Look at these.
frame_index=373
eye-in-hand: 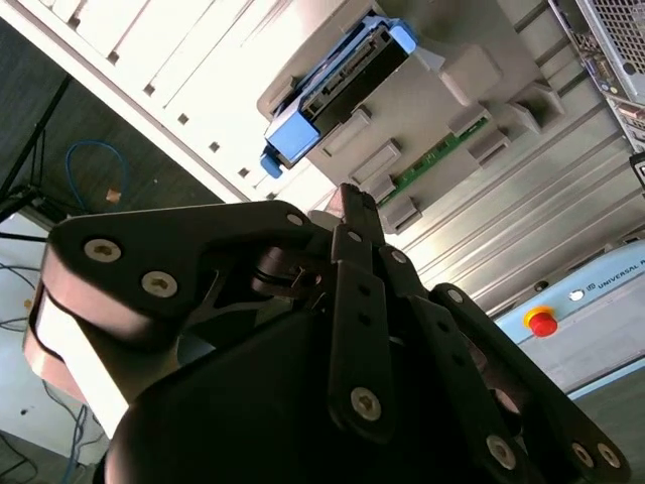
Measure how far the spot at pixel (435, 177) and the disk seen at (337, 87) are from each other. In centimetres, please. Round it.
About 22 cm
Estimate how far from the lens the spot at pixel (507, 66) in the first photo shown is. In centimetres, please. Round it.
About 36 cm
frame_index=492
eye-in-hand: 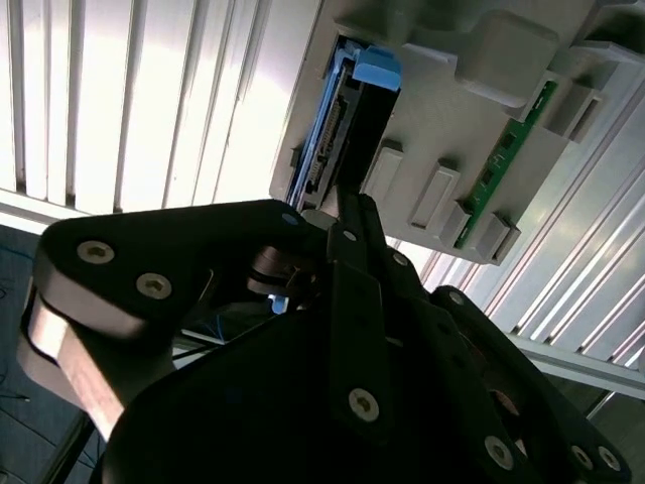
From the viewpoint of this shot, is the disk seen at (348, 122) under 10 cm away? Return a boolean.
False
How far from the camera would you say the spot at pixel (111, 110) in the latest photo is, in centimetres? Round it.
About 30 cm
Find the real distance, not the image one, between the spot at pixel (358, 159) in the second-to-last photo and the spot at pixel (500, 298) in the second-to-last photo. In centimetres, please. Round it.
About 28 cm
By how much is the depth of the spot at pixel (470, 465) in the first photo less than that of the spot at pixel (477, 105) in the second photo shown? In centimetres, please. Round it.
22 cm
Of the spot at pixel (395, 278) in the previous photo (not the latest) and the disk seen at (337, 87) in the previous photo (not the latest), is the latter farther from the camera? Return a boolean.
True
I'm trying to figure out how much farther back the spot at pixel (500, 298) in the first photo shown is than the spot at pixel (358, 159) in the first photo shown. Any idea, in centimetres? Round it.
About 11 cm
